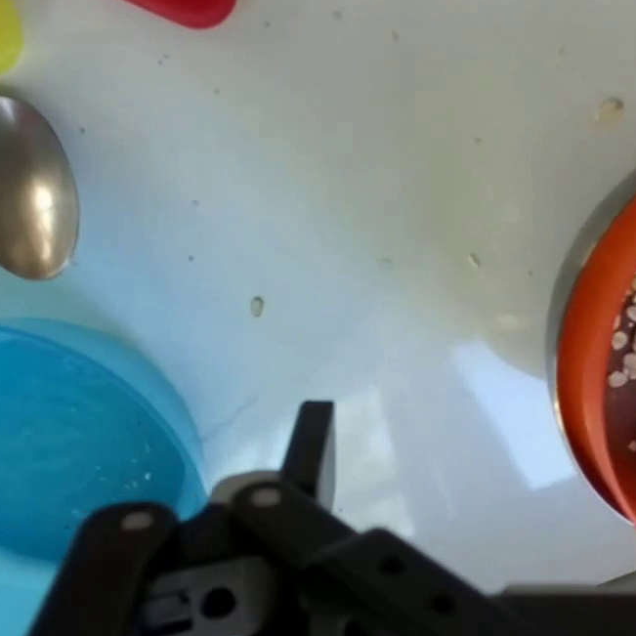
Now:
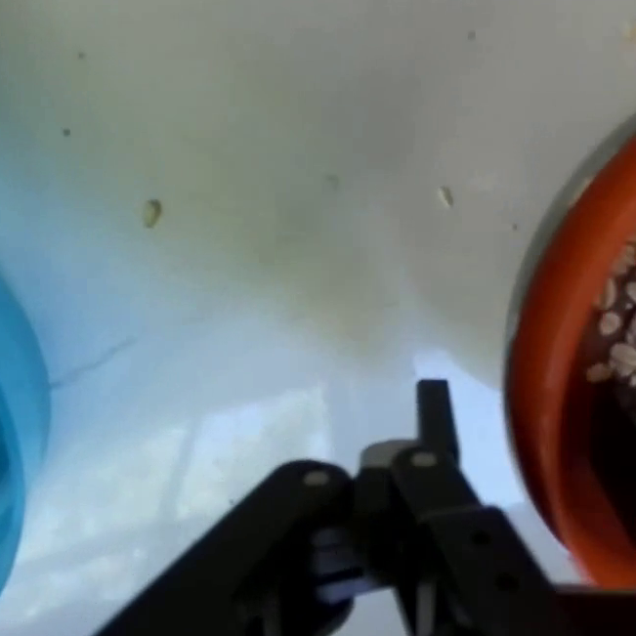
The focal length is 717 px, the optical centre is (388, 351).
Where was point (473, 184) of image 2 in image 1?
[493, 247]
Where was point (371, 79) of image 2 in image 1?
[407, 184]
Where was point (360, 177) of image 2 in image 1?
[407, 255]
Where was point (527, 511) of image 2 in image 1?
[569, 486]
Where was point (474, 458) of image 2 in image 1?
[522, 451]
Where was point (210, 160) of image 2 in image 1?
[296, 261]
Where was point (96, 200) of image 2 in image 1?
[217, 302]
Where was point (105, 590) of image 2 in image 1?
hidden
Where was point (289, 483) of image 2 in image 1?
on the gripper
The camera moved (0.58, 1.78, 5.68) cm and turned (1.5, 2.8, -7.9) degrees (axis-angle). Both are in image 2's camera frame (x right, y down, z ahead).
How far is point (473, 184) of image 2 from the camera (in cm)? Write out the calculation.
Match in image 1: (493, 247)
Lens distortion: small
Corrected for the turn = (493, 247) rotated by (-1.5, -2.8, 7.9) degrees = (469, 279)
Shift in y = 279 - 184 = 95 px
Pixels from centre = 279 - 351 = -72 px
Depth = (focal length * move down - pixels from centre * move ahead) / shift = (717 * 1.78 - (-72) * 5.68) / 95 = (1276.26 - (-408.96)) / 95 = 1685.22 / 95 = 17.7 cm
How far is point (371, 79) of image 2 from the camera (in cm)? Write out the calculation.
Match in image 1: (407, 184)
Lens distortion: small
Corrected for the turn = (407, 184) rotated by (-1.5, -2.8, 7.9) degrees = (393, 206)
Shift in y = 206 - 79 = 127 px
Pixels from centre = 206 - 351 = -145 px
Depth = (focal length * move down - pixels from centre * move ahead) / shift = (717 * 1.78 - (-145) * 5.68) / 127 = (1276.26 - (-823.6)) / 127 = 2099.86 / 127 = 16.5 cm
